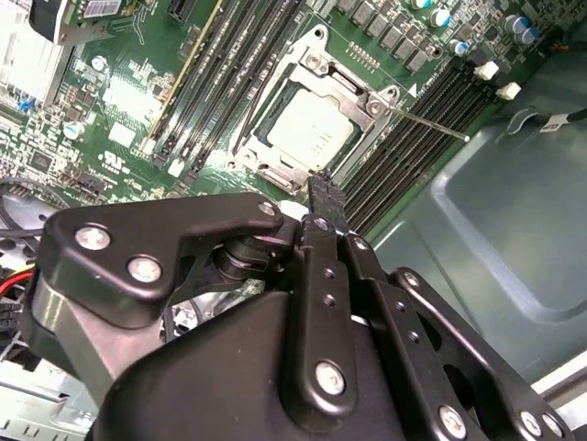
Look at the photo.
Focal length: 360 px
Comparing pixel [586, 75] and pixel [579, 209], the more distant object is pixel [586, 75].
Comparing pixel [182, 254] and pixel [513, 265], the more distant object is pixel [513, 265].
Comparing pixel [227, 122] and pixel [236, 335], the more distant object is pixel [227, 122].
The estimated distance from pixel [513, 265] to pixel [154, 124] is 209 mm.
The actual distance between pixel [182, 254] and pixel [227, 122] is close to 148 mm.
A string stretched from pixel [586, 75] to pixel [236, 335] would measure 221 mm.
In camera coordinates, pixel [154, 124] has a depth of 218 mm.
